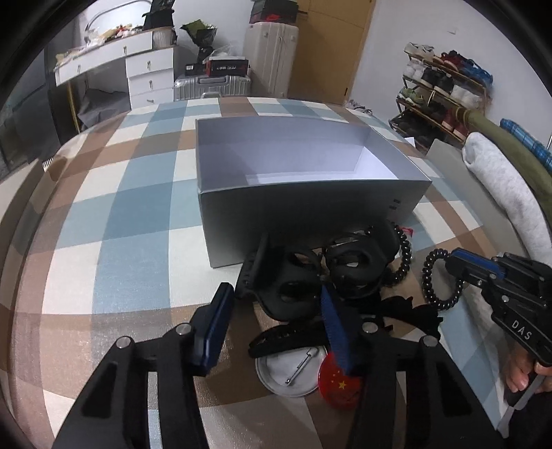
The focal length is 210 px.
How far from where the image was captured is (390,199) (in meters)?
0.140

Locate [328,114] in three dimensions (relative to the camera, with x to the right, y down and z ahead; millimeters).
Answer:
(111, -260, 391)

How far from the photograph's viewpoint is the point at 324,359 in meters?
0.102

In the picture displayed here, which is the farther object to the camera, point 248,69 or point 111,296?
point 248,69

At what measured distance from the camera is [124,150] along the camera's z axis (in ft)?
0.705

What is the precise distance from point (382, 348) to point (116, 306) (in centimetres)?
15.0

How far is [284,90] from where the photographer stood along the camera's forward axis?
4.258 ft

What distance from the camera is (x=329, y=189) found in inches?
4.42

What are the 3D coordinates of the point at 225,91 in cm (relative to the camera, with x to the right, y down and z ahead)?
(-30.5, -85.8, 102.2)

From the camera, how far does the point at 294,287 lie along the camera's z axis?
112 mm

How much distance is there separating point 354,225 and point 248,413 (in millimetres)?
143

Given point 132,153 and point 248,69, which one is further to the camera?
point 248,69

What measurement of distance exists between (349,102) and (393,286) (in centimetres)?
222.3

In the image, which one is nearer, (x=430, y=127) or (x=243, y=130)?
(x=243, y=130)

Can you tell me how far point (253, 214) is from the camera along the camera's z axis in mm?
109

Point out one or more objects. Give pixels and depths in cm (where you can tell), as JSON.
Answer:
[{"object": "white pin badge", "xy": [293, 370], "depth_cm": 10.2}, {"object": "shoe rack", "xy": [438, 90]}, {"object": "flat black clip", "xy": [286, 340], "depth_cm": 10.2}, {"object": "open grey box", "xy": [311, 180]}, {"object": "red badge", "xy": [338, 383], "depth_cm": 9.3}]

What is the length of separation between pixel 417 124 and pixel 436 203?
4.790ft

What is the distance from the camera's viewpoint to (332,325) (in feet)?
0.291
